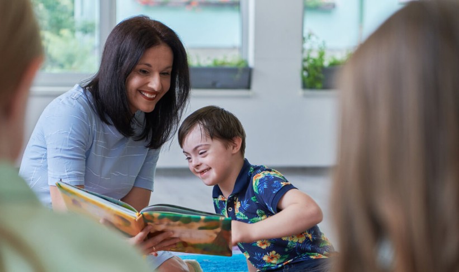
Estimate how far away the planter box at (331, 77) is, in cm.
527.0
